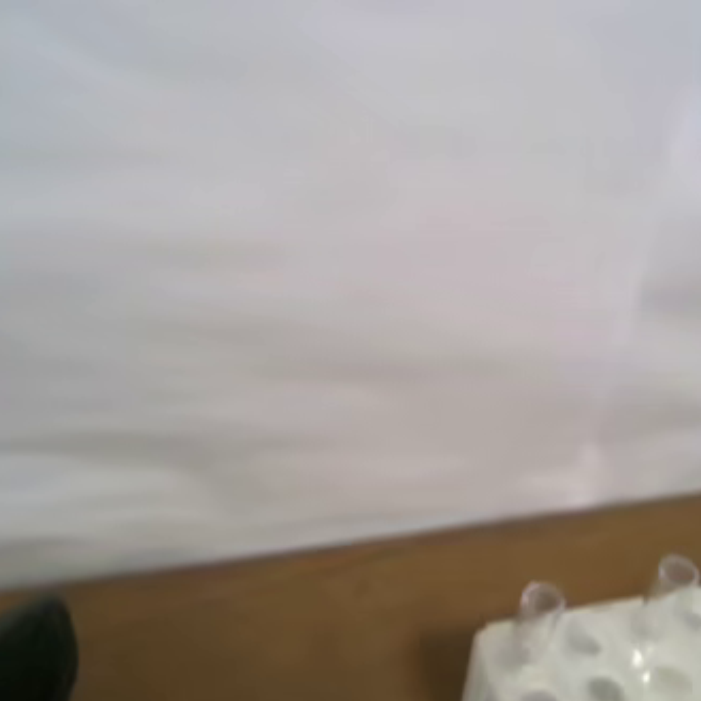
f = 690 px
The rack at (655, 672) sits 0.23 m from the gripper's fingertips.
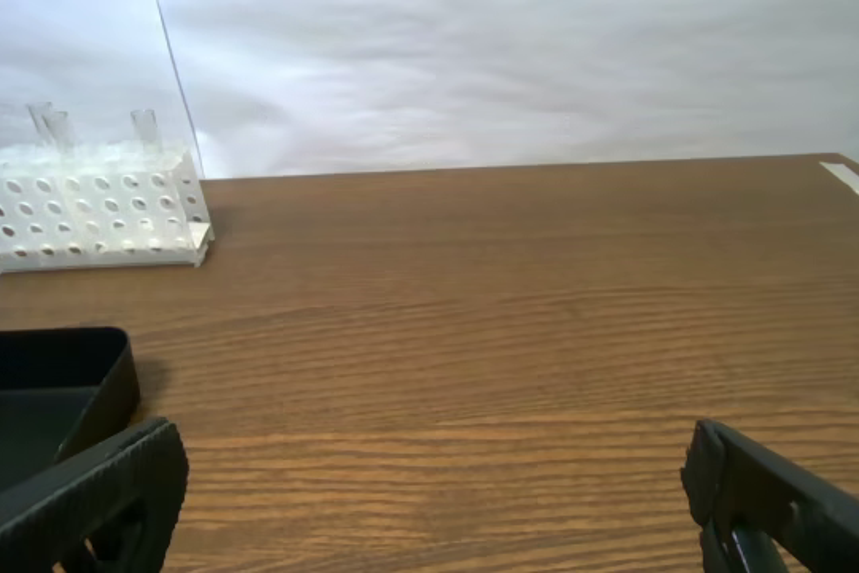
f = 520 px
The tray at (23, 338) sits 0.32 m from the gripper's fingertips.
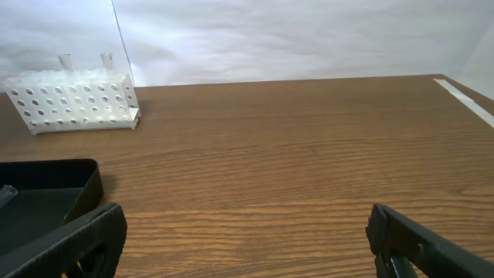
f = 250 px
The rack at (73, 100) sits 0.43 m from the gripper's fingertips.
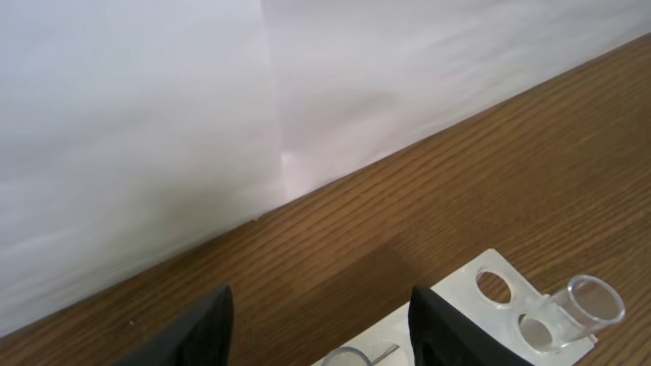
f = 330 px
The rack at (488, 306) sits 0.09 m from the gripper's fingertips.
